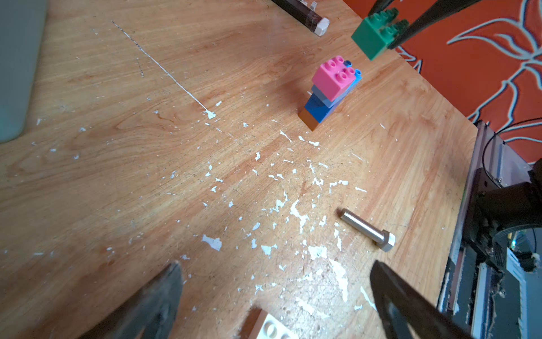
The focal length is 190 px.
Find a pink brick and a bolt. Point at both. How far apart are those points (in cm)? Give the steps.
Pink brick: at (334, 76), depth ≈ 21.7 cm
Bolt: at (384, 238), depth ≈ 22.4 cm
Gap in the image plane ≈ 18.6 cm
Depth gap = 22.4 − 21.7 = 0.7 cm
Straight-line distance = √(gap in the image plane² + depth gap²) = √(18.6² + 0.7²) = 18.6 cm
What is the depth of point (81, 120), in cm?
18.5
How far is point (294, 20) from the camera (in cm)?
40.4
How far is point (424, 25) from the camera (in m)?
0.18
